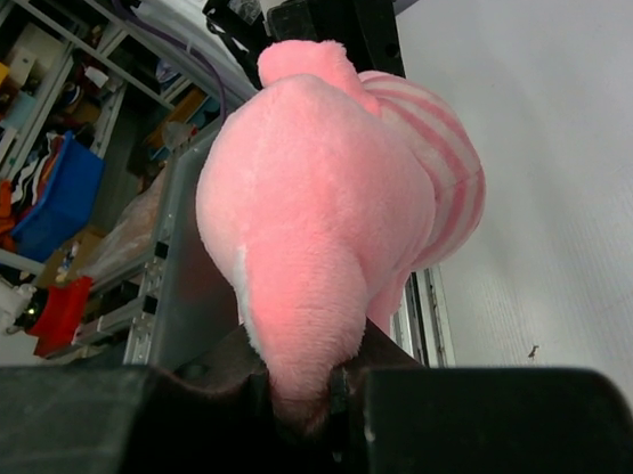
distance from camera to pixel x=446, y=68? The camera is 1.9 feet from pixel x=446, y=68.
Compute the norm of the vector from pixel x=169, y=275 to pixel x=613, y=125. Close to 2.4 feet.
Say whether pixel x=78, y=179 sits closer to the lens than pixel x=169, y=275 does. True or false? False.
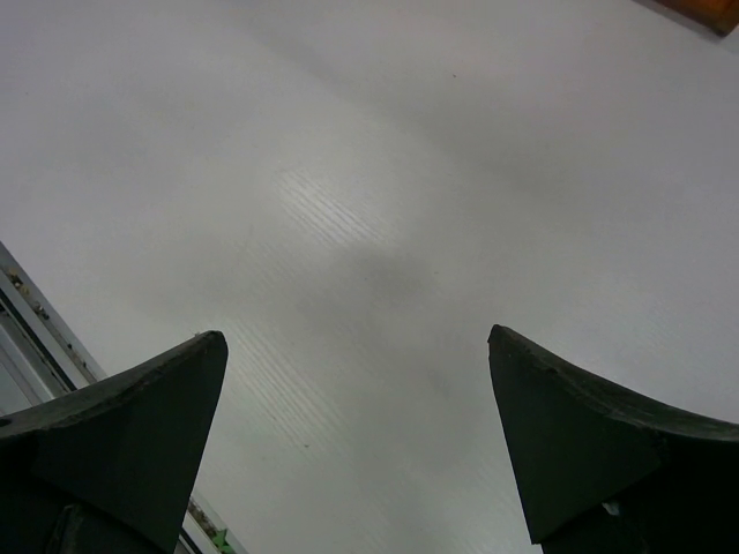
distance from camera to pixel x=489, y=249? The camera is 1.0 feet from pixel x=489, y=249.
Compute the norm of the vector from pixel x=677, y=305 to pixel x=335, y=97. Close to 0.9 feet.
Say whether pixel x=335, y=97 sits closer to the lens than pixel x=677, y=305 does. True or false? False.
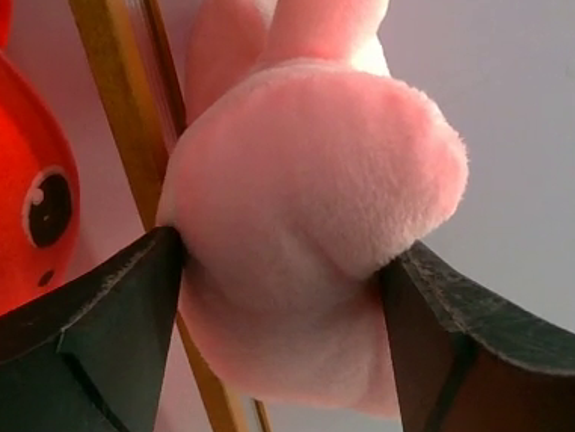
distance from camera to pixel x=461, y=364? The camera is 0.3 feet from pixel x=461, y=364.
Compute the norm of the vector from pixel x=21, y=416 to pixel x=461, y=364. Close to 0.2 feet.
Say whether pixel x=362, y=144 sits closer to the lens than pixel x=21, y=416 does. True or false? False.
